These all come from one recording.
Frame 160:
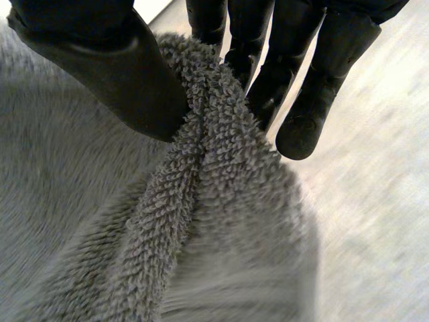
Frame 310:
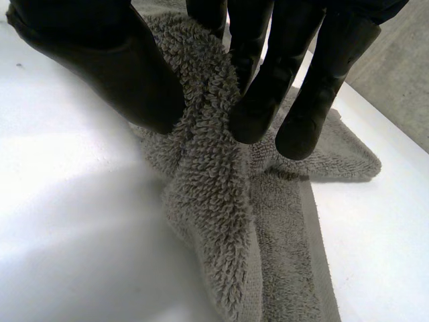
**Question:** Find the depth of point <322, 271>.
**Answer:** 6.8 inches

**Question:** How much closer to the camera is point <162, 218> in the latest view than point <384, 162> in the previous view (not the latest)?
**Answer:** 15.4 inches

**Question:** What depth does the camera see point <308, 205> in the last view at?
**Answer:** 8.2 inches

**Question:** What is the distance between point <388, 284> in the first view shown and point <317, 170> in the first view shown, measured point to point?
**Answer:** 9.7 inches

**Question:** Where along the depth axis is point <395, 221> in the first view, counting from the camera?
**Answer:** 20.1 inches

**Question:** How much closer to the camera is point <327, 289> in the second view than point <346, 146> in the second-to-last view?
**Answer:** 16.2 inches

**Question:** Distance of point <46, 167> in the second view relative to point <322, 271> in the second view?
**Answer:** 7.2 inches

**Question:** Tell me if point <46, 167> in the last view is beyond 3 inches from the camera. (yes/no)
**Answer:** Yes

